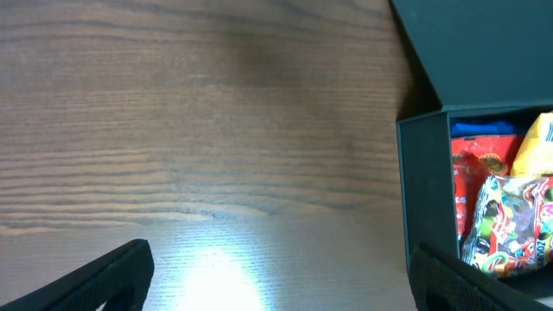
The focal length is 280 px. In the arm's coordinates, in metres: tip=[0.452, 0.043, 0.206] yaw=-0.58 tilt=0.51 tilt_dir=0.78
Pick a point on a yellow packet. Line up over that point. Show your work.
Yellow packet: at (532, 164)
Spot straight below the gripper: (254, 193)
Gap right in the picture ≈ 0.270 m
Gap up in the picture ≈ 0.036 m
Picture right, in the arm's axes = (cos(yaw), sin(yaw)) = (cos(-0.58), sin(-0.58)) = (0.836, -0.548)
Picture up, in the arm's axes = (-sin(yaw), cos(yaw)) = (0.548, 0.836)
Move = gap right · picture right + gap up · picture up = 0.270 · (0.836, -0.548) + 0.036 · (0.548, 0.836) = (0.245, -0.118) m
Target = tip + move = (0.452, 0.043) + (0.245, -0.118) = (0.697, -0.075) m
Length of the move = √(0.245² + (-0.118)²) = 0.272 m
Lined up before the move (within 0.02 m)? 0.272 ≥ 0.02, so no
